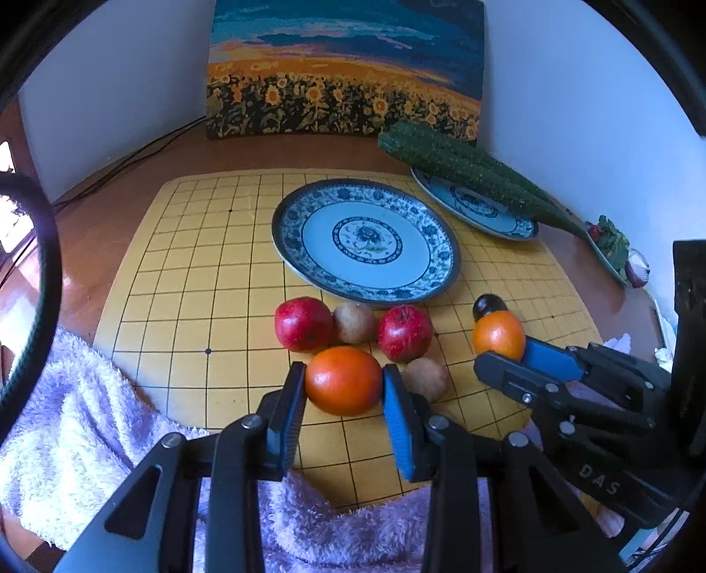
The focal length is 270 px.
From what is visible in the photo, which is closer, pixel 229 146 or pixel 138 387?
pixel 138 387

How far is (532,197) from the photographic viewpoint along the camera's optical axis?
250mm

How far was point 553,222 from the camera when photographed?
9.99 inches

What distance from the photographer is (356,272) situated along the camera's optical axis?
190mm

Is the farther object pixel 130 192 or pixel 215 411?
pixel 130 192

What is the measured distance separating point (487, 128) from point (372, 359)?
24.58 inches

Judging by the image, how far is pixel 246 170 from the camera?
0.27 m

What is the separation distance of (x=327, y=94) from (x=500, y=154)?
411 mm

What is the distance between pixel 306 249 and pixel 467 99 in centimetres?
47.4

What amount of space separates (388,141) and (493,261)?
171 millimetres

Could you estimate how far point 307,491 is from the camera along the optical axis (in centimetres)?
9.7

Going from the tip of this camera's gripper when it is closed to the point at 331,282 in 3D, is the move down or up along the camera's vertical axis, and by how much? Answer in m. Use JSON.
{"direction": "up", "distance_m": 0.045}

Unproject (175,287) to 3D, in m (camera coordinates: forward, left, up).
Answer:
(0.164, 0.118, 0.008)

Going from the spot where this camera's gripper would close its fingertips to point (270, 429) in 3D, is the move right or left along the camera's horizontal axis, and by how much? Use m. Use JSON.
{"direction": "left", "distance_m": 0.022}

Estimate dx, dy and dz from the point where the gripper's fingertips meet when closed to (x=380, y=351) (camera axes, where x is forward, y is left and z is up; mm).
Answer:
(28, -22, 3)

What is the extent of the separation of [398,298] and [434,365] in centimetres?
5.2

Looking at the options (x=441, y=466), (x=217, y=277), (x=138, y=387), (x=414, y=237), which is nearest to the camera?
(x=441, y=466)

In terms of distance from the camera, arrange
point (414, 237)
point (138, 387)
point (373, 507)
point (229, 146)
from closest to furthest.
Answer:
point (373, 507)
point (138, 387)
point (414, 237)
point (229, 146)

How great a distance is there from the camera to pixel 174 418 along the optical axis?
4.51 inches

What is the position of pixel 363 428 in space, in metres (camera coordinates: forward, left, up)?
(0.130, -0.011, -0.068)

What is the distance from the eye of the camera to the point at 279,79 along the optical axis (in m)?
0.30

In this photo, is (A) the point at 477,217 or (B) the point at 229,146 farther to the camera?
(B) the point at 229,146

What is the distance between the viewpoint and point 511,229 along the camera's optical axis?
0.884 feet

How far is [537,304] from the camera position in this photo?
0.21 m

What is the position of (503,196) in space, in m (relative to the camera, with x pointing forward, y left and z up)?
(0.257, -0.185, 0.118)

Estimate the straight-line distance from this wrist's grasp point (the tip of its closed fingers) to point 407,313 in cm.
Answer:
4.7

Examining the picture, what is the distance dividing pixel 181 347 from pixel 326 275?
106 millimetres
